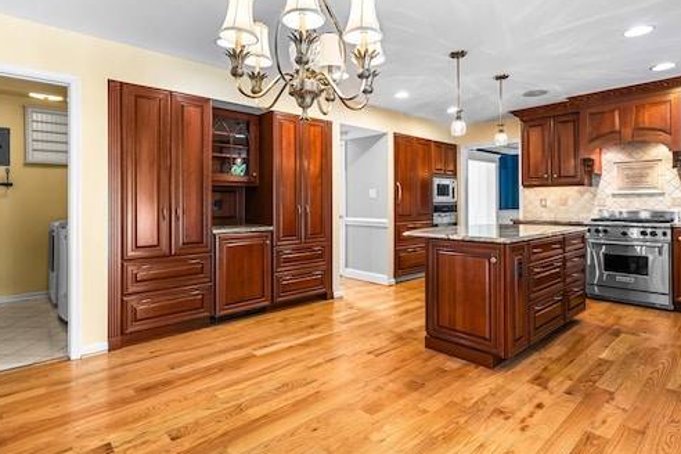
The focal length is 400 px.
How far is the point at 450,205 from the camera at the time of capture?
262 inches

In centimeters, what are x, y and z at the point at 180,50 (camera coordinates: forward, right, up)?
(335, -135, 150)

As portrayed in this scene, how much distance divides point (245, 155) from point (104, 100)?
5.09ft

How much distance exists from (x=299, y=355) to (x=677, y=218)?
4496 millimetres

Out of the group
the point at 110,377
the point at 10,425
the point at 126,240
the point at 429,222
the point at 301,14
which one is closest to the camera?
the point at 301,14

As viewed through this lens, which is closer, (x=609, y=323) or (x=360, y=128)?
(x=609, y=323)

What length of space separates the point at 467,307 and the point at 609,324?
186 cm

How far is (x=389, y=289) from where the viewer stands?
17.5 feet

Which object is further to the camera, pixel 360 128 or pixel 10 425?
pixel 360 128

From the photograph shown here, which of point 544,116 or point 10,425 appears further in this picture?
point 544,116

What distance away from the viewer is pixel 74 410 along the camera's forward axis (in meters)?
2.27

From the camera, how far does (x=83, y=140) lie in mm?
3011

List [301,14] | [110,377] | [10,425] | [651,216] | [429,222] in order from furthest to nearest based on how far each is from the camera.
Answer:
1. [429,222]
2. [651,216]
3. [110,377]
4. [10,425]
5. [301,14]

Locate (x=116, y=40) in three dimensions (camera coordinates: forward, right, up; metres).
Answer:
(3.12, -1.77, 1.47)

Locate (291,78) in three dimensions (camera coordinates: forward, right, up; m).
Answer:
(2.03, -0.25, 0.76)

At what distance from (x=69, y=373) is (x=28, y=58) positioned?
7.20 ft

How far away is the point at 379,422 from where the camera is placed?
7.06 ft

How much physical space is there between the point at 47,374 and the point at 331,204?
301cm

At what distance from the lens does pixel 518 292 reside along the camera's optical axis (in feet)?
9.21

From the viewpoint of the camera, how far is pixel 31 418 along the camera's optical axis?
2178 mm

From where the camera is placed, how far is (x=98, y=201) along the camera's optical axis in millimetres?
3113

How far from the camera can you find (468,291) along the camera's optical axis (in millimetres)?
2918

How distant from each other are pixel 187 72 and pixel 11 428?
112 inches
